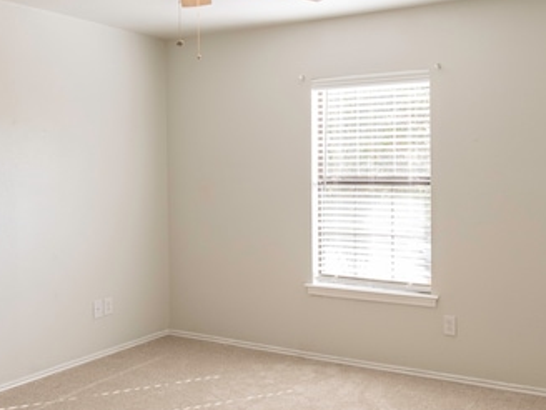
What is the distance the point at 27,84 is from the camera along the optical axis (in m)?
4.32

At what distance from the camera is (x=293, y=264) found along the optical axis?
488cm

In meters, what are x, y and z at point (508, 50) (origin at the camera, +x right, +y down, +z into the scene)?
(1.44, -0.94, 3.93)

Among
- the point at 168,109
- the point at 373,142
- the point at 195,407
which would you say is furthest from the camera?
the point at 168,109

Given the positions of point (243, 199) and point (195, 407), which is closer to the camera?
point (195, 407)

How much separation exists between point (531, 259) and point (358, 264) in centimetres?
122

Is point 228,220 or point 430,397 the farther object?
point 228,220

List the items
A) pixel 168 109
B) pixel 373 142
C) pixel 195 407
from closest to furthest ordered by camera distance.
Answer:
pixel 195 407 → pixel 373 142 → pixel 168 109

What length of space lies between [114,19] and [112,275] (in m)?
1.89

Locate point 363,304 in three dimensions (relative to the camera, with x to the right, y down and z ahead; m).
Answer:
(0.63, 0.69, 4.56)

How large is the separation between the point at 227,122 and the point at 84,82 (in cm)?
110

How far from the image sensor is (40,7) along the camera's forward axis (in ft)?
14.1

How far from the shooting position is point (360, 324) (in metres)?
4.58

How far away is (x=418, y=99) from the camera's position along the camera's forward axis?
432 cm

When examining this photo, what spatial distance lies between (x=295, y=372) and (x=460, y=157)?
1.79 metres

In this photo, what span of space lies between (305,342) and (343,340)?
32 centimetres

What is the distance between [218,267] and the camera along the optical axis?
5235 mm

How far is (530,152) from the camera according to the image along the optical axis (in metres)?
3.88

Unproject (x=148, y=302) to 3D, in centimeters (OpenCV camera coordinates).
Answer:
(-100, 78, 535)

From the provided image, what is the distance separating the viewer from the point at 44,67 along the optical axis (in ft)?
14.5

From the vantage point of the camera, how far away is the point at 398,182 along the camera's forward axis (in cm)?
444

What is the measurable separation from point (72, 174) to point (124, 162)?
50 cm

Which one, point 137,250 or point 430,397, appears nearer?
point 430,397
